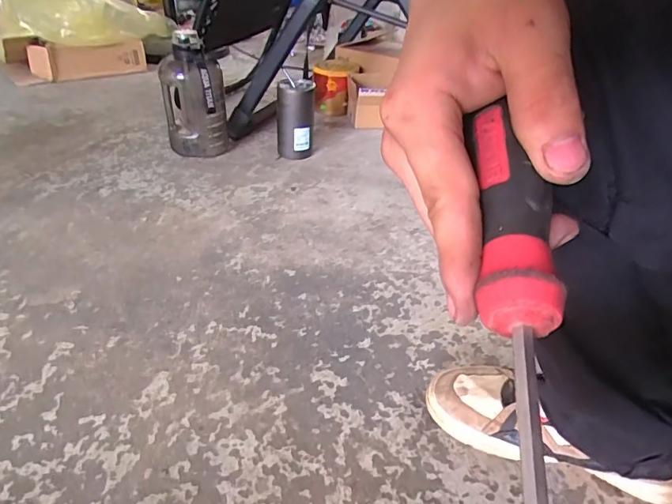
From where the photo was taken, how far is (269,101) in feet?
4.650

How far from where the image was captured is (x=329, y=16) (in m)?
2.593

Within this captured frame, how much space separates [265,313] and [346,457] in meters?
0.252

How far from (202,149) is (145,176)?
199mm

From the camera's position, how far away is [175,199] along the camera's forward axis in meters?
0.926

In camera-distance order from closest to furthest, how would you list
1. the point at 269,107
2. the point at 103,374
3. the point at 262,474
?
the point at 262,474 < the point at 103,374 < the point at 269,107

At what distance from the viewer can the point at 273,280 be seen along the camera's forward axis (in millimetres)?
739

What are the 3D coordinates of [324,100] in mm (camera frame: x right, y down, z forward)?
(-37, -490, 1496)

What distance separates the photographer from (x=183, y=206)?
907 mm

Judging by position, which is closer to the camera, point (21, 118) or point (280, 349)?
point (280, 349)

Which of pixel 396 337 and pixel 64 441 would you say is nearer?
pixel 64 441

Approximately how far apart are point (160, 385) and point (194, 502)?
15.8 cm

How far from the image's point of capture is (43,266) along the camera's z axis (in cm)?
72.5

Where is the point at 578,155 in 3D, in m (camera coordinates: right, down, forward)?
(0.082, -0.033, 0.157)

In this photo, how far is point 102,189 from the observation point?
933mm

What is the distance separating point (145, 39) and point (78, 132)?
0.691 metres

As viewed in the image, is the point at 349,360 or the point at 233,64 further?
the point at 233,64

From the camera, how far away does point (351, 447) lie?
1.645ft

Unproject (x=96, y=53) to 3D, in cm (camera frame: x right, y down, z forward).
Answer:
(-77.0, -63.8, 148.1)

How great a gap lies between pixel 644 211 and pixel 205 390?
48.4 centimetres

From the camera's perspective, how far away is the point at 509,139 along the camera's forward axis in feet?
0.567

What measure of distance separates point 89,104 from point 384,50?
3.056ft

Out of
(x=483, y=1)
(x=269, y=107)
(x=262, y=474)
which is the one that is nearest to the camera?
(x=483, y=1)
